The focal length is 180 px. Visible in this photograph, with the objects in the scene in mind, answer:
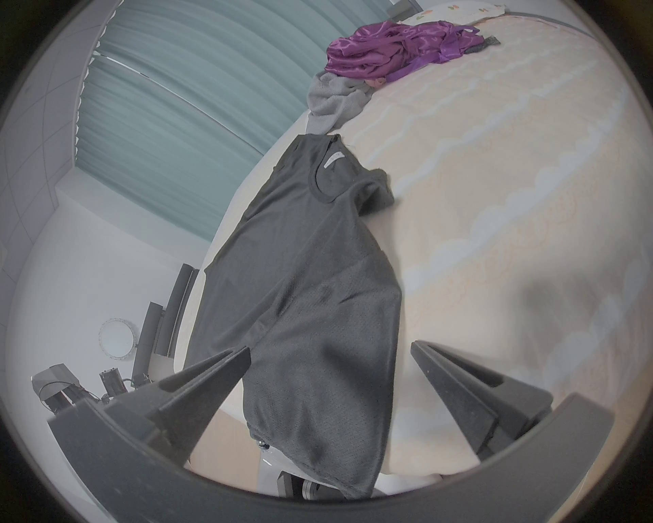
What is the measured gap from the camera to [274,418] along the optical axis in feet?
0.370

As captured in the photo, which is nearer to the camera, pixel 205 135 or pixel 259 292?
pixel 259 292

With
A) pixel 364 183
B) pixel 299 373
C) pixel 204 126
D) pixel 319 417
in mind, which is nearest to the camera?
pixel 319 417

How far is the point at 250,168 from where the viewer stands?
5.109ft

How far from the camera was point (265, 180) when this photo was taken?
57.2cm

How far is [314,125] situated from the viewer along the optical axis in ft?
1.108

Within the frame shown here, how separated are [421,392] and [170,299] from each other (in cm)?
251.4

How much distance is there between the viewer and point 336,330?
0.376 ft

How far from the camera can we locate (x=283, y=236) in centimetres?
24.0

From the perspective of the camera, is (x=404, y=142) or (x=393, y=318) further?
(x=404, y=142)

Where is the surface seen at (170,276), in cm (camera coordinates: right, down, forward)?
(-202.7, 20.5, 180.2)

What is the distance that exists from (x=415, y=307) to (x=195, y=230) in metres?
2.894

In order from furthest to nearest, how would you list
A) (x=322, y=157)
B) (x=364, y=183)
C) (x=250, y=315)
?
1. (x=322, y=157)
2. (x=250, y=315)
3. (x=364, y=183)

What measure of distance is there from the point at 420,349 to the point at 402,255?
61 millimetres

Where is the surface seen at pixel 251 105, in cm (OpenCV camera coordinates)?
(-61.7, -126.9, 108.1)

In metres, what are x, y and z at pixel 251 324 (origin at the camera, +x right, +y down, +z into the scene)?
(-0.093, 0.079, 0.200)

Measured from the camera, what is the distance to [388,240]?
0.126 metres

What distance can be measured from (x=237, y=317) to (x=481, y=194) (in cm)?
30.8

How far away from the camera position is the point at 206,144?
1.285 m

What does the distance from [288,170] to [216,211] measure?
215.1 centimetres

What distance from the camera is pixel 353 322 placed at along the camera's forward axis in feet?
0.360

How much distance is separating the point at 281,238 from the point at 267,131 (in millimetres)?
1571

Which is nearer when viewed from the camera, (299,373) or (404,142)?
(299,373)
